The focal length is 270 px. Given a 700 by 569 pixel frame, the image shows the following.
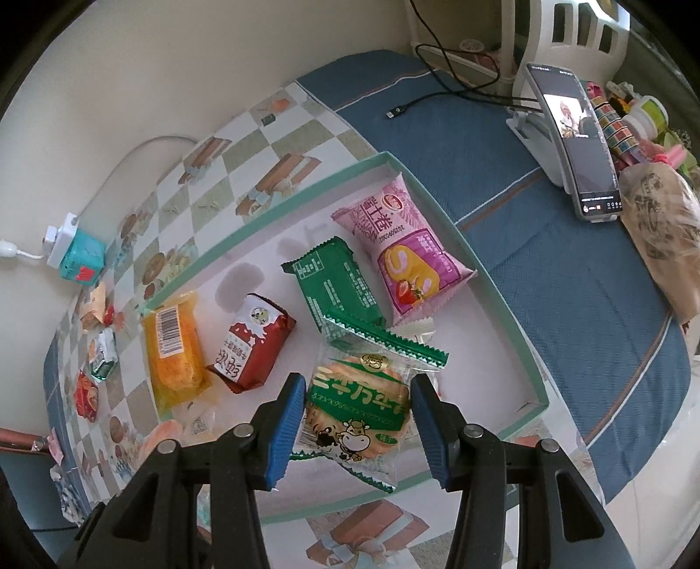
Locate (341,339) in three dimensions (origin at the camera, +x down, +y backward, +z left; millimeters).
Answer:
(15, -131, 7)

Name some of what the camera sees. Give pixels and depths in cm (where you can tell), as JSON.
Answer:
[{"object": "orange cake pack", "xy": [174, 349], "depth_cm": 18.8}, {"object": "paper bag", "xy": [660, 232]}, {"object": "pink roll pack", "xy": [403, 249], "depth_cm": 16.3}, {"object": "green-edged cracker pack", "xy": [358, 403], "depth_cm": 11.2}, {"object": "green pack", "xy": [341, 282], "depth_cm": 18.0}, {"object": "stand", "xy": [538, 146], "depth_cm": 19.6}]

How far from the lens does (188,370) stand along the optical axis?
188mm

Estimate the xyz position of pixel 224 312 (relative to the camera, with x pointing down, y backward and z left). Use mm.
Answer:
(4, -227, 120)

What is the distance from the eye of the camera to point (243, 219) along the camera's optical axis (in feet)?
0.832

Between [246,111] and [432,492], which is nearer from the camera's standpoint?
[432,492]

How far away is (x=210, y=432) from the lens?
0.161m

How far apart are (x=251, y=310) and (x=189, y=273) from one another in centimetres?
9.6

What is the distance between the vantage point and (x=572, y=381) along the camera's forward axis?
0.488 ft

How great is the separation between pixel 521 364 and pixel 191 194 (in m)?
0.412

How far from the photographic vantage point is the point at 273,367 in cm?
20.3

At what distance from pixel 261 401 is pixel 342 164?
0.757 ft

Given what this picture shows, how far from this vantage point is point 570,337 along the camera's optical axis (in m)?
0.158

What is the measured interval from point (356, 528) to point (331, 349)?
0.150m

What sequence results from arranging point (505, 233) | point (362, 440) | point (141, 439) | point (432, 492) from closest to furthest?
point (362, 440), point (432, 492), point (505, 233), point (141, 439)

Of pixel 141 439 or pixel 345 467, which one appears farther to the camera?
pixel 141 439

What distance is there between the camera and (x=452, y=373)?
0.567 feet

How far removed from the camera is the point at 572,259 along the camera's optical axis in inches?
6.71
